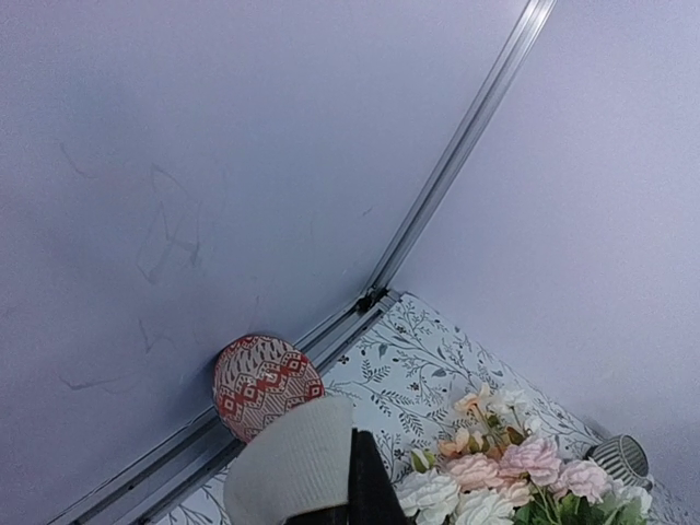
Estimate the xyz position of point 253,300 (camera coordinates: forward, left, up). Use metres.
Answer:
(0.317, 0.081, -0.037)

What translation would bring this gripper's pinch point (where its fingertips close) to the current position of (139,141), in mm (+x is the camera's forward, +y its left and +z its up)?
(38, 85, 99)

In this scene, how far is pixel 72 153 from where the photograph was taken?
0.352 ft

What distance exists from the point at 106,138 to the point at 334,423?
0.13 m

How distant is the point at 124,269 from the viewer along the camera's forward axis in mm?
166

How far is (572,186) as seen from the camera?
0.48 m

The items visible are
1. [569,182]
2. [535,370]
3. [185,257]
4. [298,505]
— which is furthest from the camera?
[535,370]

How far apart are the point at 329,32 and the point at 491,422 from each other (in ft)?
1.61

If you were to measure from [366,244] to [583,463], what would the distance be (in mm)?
389

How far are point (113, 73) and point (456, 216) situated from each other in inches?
21.46

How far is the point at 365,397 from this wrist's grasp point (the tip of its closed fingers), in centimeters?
35.9

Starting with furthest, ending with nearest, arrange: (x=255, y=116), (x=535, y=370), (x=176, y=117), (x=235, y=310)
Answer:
(x=535, y=370) → (x=235, y=310) → (x=255, y=116) → (x=176, y=117)

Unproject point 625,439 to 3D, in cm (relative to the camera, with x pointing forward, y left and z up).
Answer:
(42.8, -44.3, -28.9)

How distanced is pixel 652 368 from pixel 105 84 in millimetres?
749

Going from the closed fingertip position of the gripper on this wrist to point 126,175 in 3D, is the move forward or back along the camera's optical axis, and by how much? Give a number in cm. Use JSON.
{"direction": "forward", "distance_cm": 4.2}

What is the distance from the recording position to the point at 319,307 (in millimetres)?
506

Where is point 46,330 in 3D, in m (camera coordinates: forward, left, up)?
(0.137, 0.145, -0.035)

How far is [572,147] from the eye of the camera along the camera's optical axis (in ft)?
1.51

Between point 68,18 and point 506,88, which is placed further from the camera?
point 506,88

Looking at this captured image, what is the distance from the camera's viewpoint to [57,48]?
0.259ft

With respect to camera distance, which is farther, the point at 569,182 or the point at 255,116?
the point at 569,182

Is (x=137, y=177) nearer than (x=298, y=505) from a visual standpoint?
No

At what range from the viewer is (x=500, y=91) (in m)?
0.47

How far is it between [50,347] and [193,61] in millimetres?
153

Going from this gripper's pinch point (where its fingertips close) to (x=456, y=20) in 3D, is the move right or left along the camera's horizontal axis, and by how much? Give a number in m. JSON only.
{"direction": "right", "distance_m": 0.100}

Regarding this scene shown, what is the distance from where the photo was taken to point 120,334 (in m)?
0.19

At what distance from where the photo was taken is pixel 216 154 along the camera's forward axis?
0.17m
